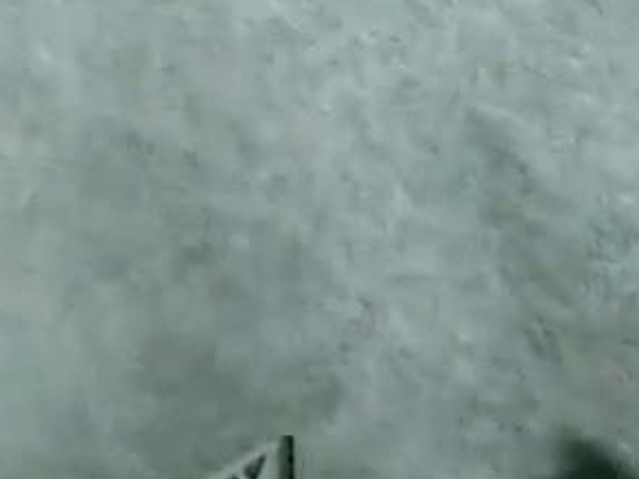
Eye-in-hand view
Need the closer of the point at (x=60, y=322) and the point at (x=497, y=449) to the camera. The point at (x=60, y=322) is nearer the lens.
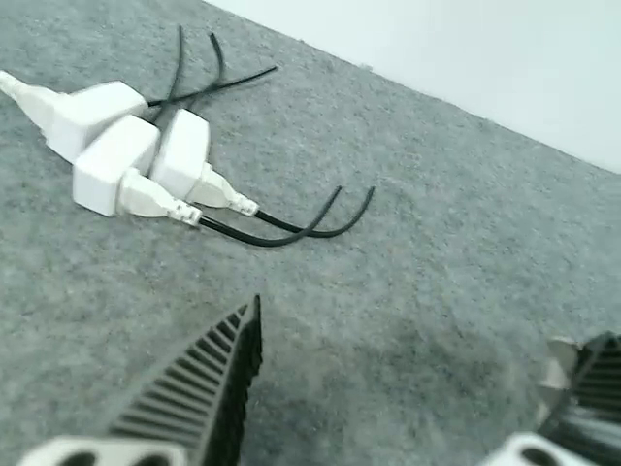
Need the closer of the point at (x=136, y=231) and the point at (x=63, y=423) to the camera. The point at (x=63, y=423) is nearer the lens.
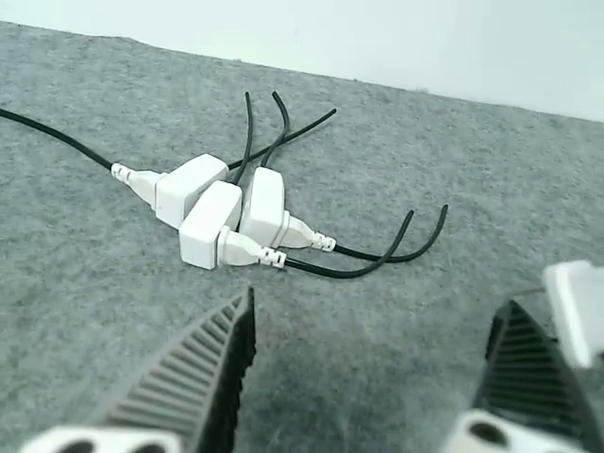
Need the closer of the point at (x=528, y=171) and the point at (x=179, y=397) to the camera. The point at (x=179, y=397) is nearer the lens.
